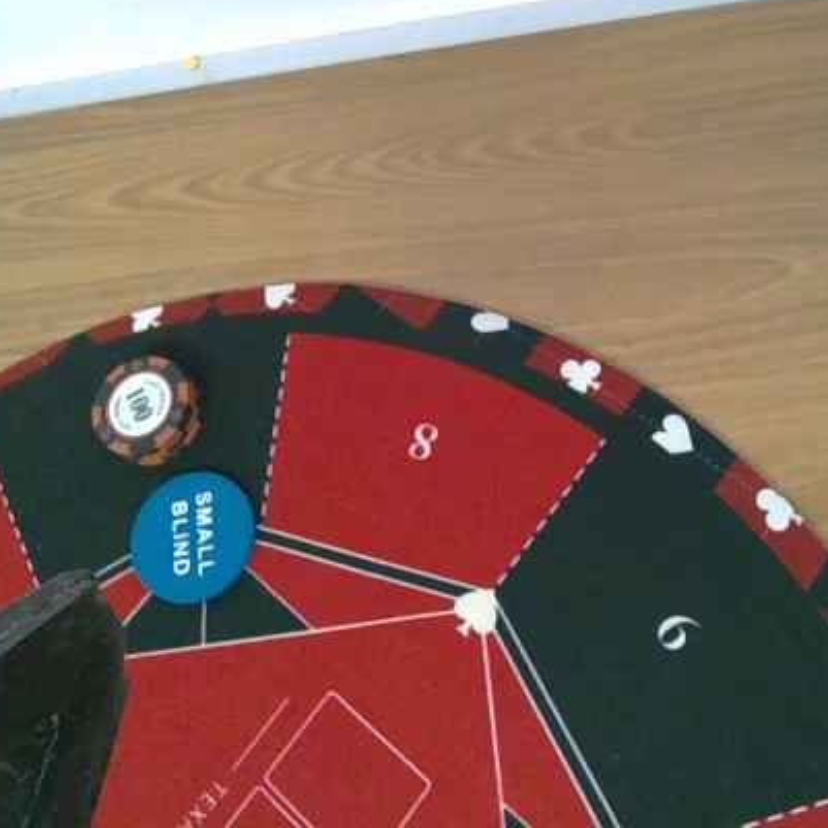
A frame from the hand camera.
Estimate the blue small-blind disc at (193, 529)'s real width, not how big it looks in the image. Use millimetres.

48 mm

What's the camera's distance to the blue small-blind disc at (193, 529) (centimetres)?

30.2 cm

